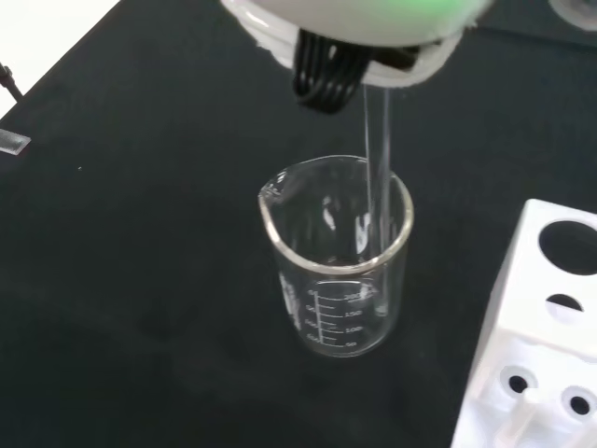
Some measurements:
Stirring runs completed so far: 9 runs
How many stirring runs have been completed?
9 runs
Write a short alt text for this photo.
Glass beaker on a dark tabletop beside a white rack
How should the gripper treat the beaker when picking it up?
Grip it gently, since glass can break
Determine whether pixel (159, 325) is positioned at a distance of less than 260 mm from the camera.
nope
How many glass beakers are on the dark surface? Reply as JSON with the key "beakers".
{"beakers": 1}
